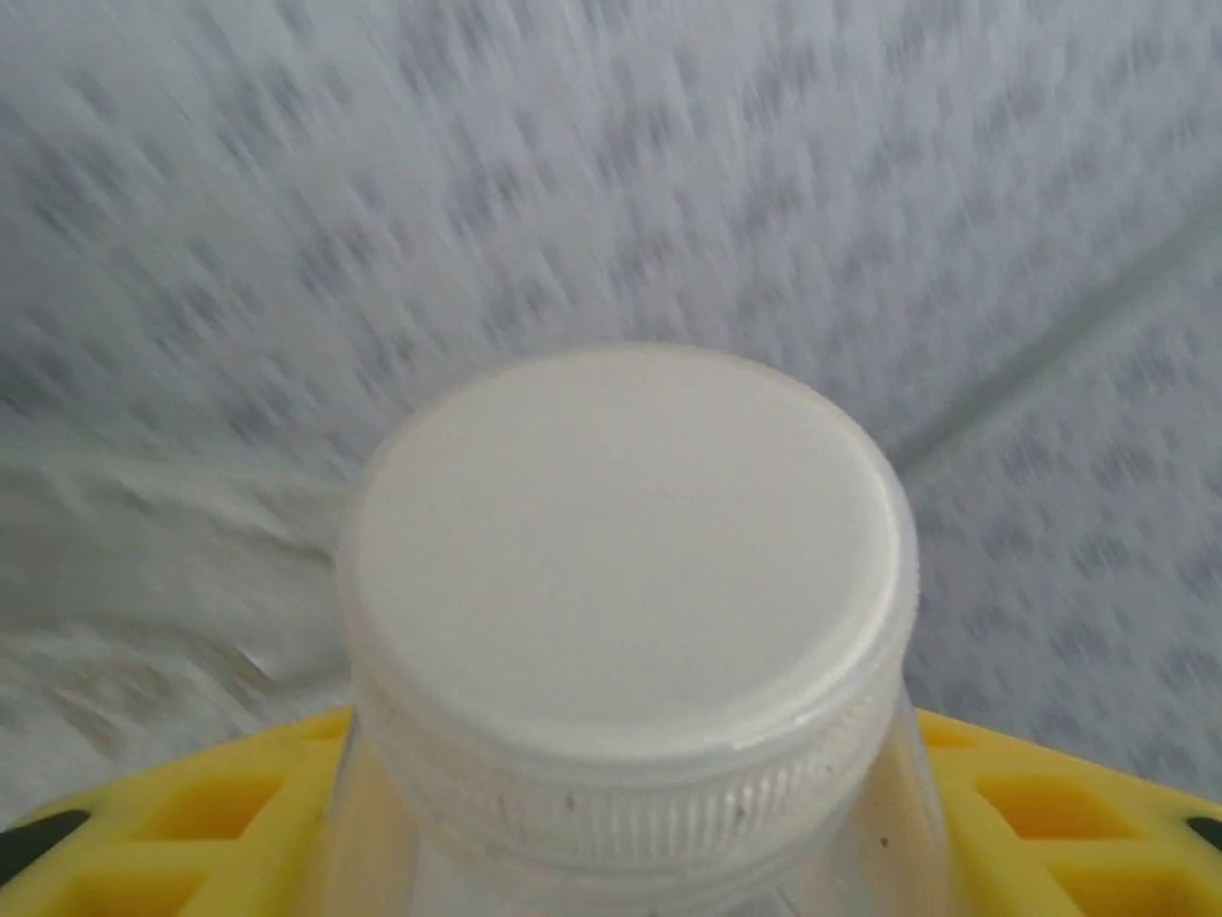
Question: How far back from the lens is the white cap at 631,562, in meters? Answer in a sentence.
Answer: From the lens, the white cap at 631,562 is about 0.064 m away.

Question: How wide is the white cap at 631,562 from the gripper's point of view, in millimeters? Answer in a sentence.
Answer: From the image, the width of the white cap at 631,562 is estimated at 48 mm.

